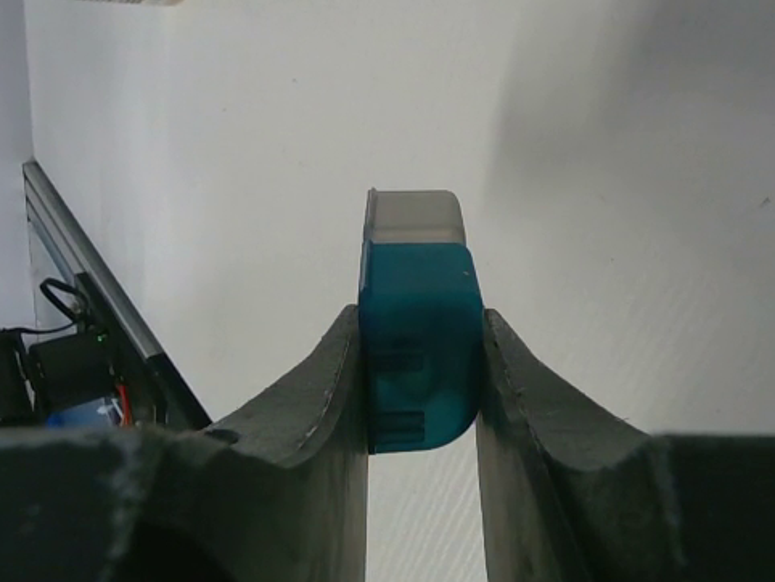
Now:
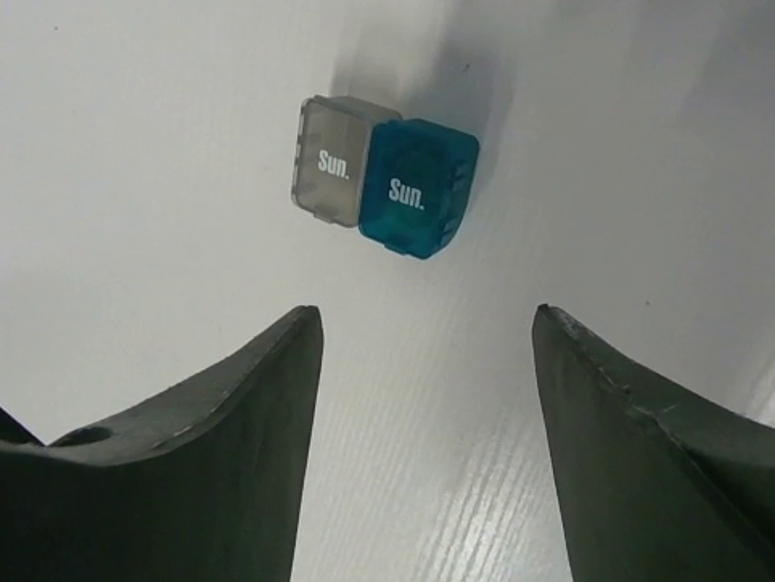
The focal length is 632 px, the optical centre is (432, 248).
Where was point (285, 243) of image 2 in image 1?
hidden
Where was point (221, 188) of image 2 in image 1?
hidden
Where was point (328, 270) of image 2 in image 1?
hidden
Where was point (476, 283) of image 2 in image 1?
hidden
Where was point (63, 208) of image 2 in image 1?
[278, 248]
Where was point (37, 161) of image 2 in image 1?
[261, 199]
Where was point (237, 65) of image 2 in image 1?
[470, 143]
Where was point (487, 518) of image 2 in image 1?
out of view
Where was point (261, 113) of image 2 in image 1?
[490, 199]
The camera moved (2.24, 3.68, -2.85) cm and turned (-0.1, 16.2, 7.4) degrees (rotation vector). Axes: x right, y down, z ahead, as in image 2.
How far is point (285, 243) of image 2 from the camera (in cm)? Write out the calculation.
Same point in image 1: hidden, so can't triangulate
Estimated depth ≈ 25.4 cm
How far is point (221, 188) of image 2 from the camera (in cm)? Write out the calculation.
Same point in image 1: hidden, so can't triangulate
Estimated depth ≈ 26.4 cm
